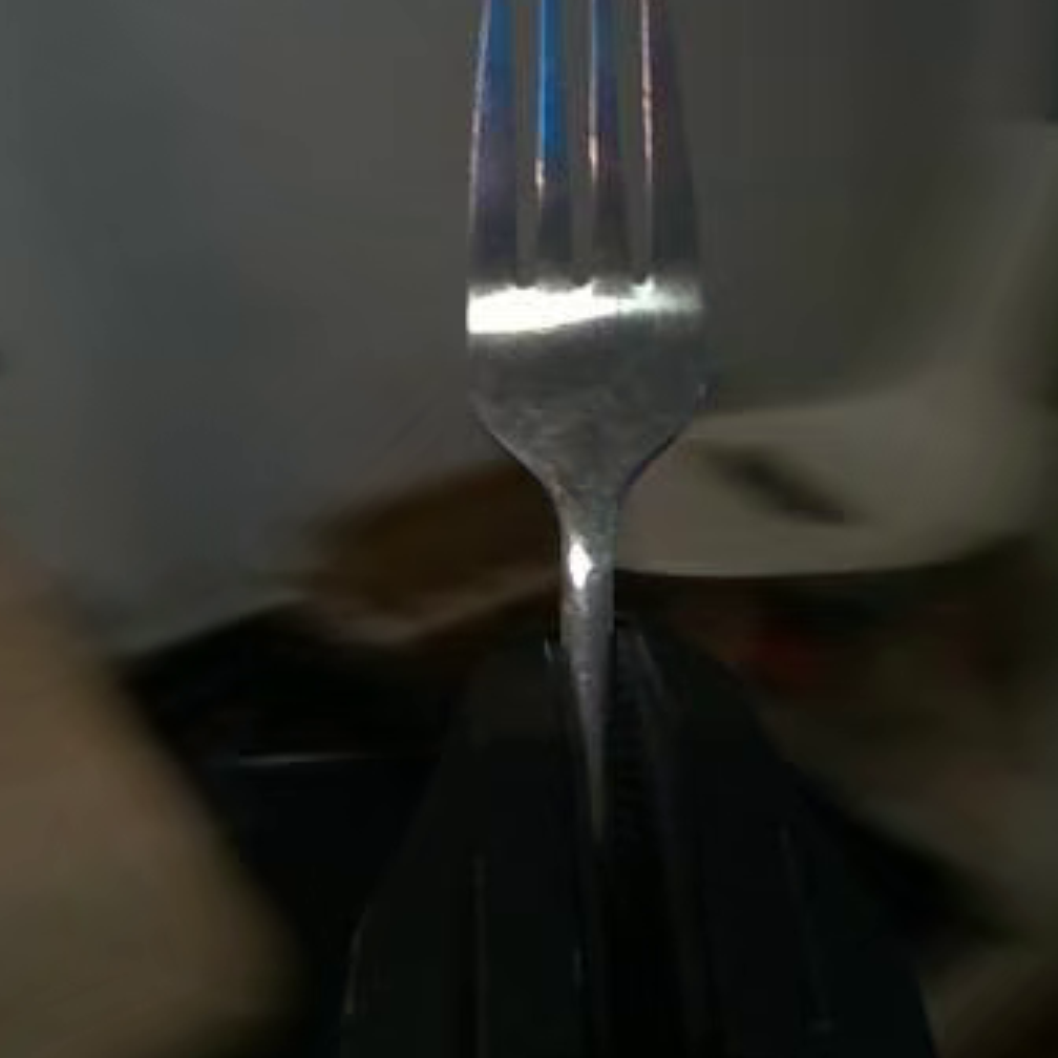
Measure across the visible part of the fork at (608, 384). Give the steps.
Actual span ≈ 2.2 cm
Endpoints: (474, 397), (709, 376)
Apparent span = √((709 - 474)² + (397 - 376)²) = 236 px
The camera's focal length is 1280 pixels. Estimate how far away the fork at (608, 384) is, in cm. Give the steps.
Depth = focal length · actual span / apparent span = 1280 · 2.2 / 236 = 11.9 cm
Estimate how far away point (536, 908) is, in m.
0.07
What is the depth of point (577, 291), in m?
0.12
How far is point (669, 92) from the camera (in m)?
0.13
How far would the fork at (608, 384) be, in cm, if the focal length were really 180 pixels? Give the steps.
Depth = focal length · actual span / apparent span = 180 · 2.2 / 236 = 1.7 cm
